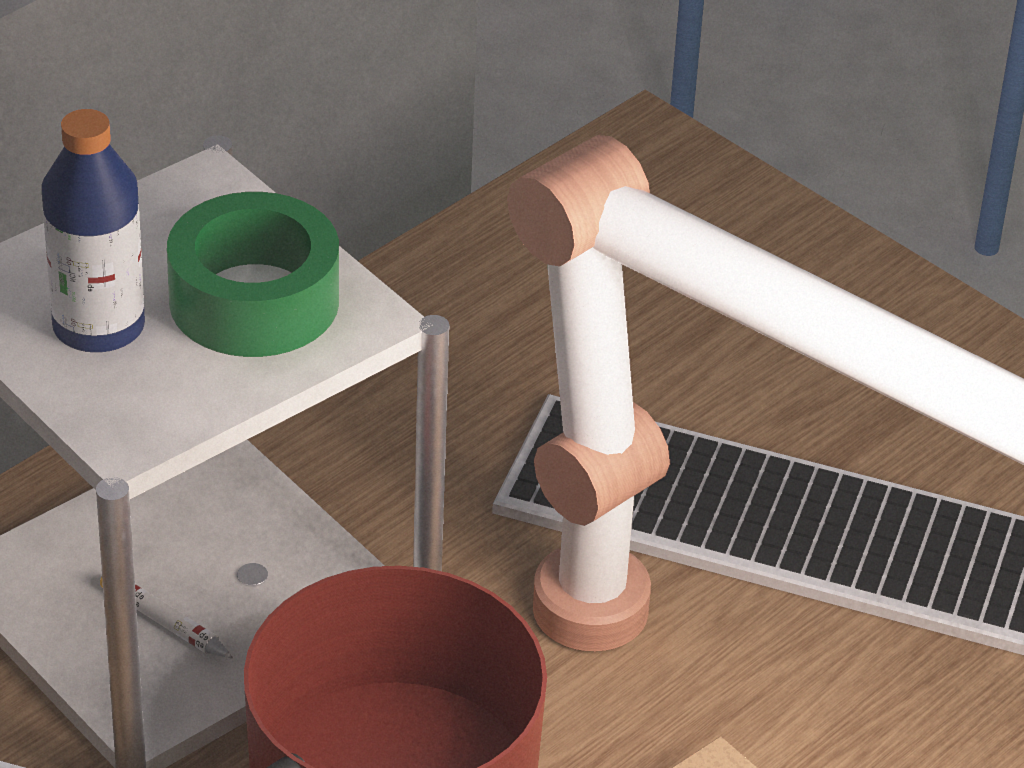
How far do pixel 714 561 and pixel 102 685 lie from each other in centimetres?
45.6

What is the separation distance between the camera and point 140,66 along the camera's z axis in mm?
2605

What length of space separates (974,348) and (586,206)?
59.0 cm

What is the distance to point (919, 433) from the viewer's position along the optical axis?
2452 millimetres

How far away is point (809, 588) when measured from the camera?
2.307 metres

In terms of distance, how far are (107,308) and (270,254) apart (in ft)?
0.451

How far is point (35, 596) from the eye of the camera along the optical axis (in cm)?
226.6

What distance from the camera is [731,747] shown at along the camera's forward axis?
2.137m

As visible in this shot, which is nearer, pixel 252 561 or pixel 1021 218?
pixel 252 561

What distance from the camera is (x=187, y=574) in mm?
2287

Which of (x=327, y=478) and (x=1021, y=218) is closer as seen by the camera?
(x=327, y=478)

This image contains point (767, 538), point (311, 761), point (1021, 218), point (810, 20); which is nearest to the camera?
point (311, 761)

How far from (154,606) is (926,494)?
58.6 centimetres

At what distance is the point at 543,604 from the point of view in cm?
225.9

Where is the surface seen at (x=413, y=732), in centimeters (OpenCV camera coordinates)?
(-6.8, 24.2, 219.9)

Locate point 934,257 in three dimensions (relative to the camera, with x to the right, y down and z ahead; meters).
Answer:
(0.479, -0.143, 3.594)

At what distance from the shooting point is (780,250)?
261.1 centimetres
